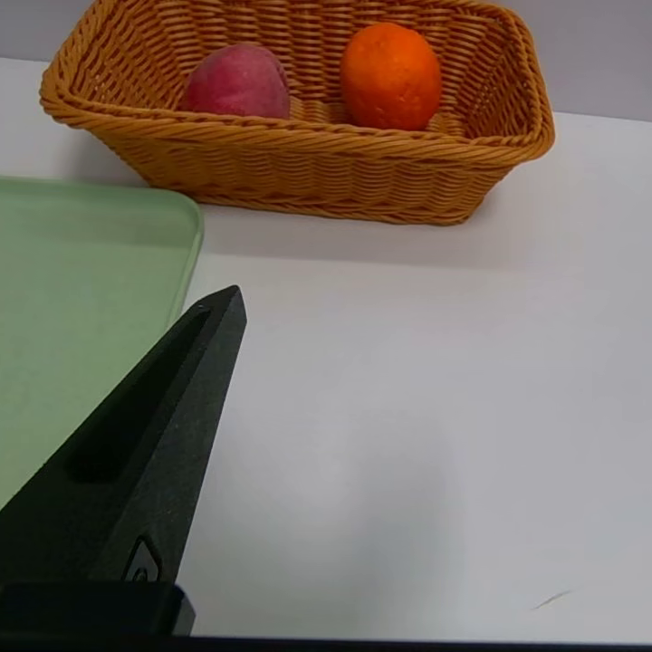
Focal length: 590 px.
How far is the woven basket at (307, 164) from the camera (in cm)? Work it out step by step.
True size ≈ 28.3 cm
Edges: (48, 112), (550, 112)
Size in the image = 550 − 48 = 502 px
Depth = focal length × true size ÷ size in the image = 590 × 28.3 ÷ 502 = 33.3 cm
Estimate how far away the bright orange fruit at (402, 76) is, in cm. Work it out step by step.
True size ≈ 6.9 cm
Edges: (340, 72), (440, 79)
Size in the image = √((440 − 340)² + (79 − 72)²) = 100 px
Depth = focal length × true size ÷ size in the image = 590 × 6.9 ÷ 100 = 40.7 cm
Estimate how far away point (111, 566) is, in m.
0.07
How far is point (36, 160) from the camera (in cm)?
41.3
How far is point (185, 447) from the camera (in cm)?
9.7
